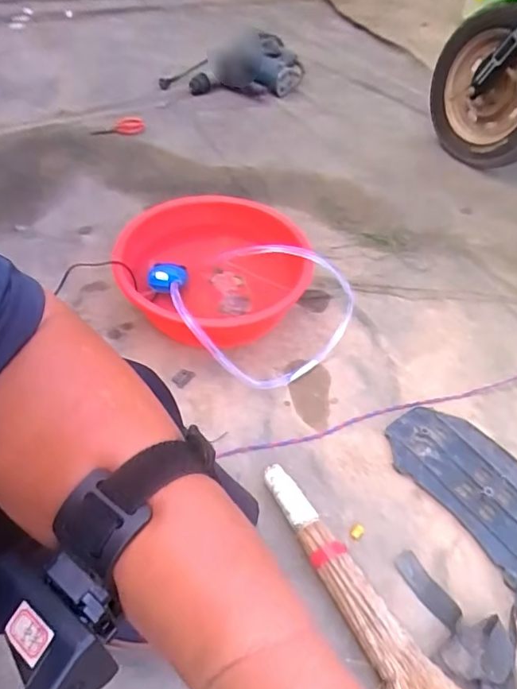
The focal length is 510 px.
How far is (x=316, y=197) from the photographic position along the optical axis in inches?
51.96

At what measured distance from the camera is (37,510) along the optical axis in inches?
9.16

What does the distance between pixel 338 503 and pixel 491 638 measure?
26.5 centimetres

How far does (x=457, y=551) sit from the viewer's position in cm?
75.5

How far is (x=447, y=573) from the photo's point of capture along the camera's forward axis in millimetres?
731

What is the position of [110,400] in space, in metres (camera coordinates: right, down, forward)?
(-0.070, 0.027, 0.244)

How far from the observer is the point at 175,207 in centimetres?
110.0

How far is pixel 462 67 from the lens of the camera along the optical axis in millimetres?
1235

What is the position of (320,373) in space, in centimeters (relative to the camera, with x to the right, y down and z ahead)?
(11.8, 5.5, 97.6)

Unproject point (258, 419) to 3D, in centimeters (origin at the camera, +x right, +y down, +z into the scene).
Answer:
(0.1, 13.2, 90.0)

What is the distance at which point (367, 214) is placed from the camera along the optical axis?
124.6cm

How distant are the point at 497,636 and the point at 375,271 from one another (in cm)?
72.5

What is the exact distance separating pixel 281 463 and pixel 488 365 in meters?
0.446

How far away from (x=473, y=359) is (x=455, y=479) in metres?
0.263

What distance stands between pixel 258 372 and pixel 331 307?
0.222m

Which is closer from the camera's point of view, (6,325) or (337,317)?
(6,325)

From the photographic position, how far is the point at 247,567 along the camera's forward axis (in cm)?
19.7

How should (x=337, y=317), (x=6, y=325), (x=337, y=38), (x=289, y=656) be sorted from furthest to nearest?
(x=337, y=38)
(x=337, y=317)
(x=6, y=325)
(x=289, y=656)

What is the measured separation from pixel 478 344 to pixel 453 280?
0.577 ft

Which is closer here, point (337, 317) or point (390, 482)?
point (390, 482)

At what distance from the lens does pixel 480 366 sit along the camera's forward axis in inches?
38.14

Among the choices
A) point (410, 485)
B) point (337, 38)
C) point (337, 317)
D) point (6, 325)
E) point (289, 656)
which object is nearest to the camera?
point (289, 656)

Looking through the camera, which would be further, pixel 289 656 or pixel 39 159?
pixel 39 159
